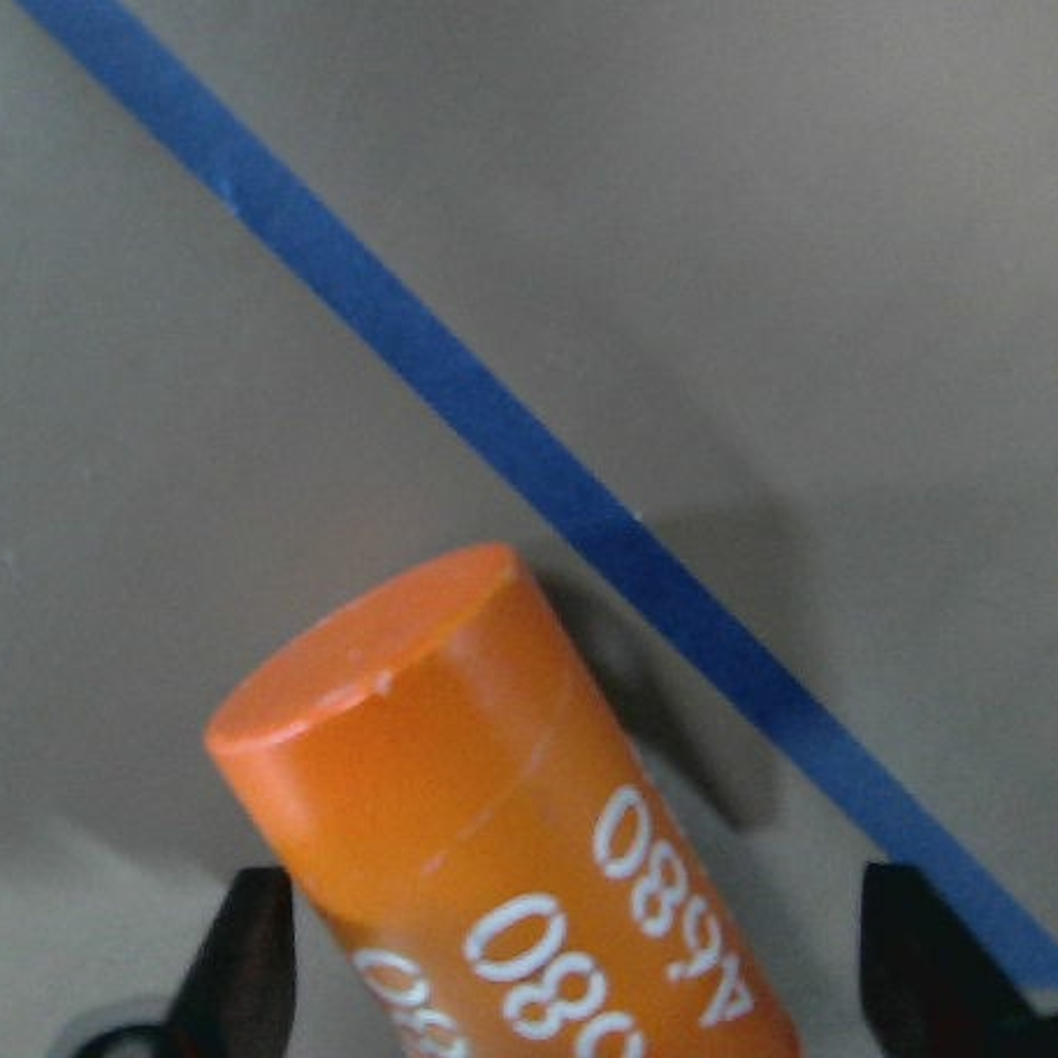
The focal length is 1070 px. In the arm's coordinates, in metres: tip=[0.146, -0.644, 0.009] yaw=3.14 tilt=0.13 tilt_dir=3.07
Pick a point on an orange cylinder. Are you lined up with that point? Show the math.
Orange cylinder: at (495, 871)
Going straight down, the gripper lands at: (583, 891)
Offset right in the picture: about -0.018 m
Offset up in the picture: about 0.021 m
Picture right, in the arm's axes = (cos(yaw), sin(yaw)) = (cos(3.14), sin(3.14)) = (-1.000, 0.002)
Picture up, in the arm's axes = (-sin(yaw), cos(yaw)) = (-0.002, -1.000)
Move = offset right * picture right + offset up * picture up = -0.018 * (-1.000, 0.002) + 0.021 * (-0.002, -1.000) = (0.018, -0.021) m
New position = tip + move = (0.146, -0.644) + (0.018, -0.021) = (0.164, -0.665) m
Distance to move = sqrt(0.018^2 + (-0.021)^2) = 0.028 m
Lined up (within 0.02 m)? 0.028 >= 0.02, so no
